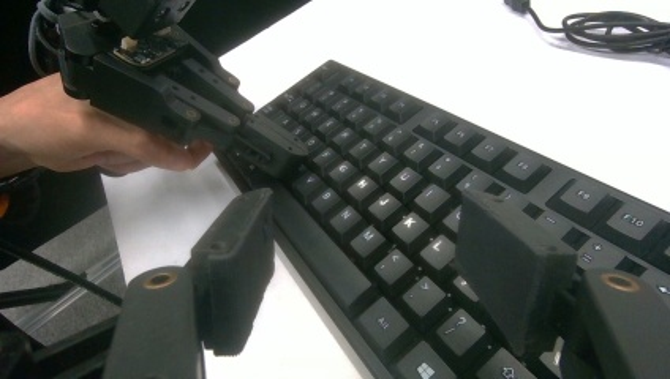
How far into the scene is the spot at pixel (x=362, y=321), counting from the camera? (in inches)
around 5.6 inches
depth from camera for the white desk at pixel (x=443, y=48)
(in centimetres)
around 29.0 centimetres
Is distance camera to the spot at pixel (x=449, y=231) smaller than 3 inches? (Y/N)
N
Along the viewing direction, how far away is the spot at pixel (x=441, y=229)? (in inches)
around 6.3 inches
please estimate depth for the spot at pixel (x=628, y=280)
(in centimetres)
around 6.3 centimetres
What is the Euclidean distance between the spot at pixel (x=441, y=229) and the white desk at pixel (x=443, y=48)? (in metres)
around 0.195 metres
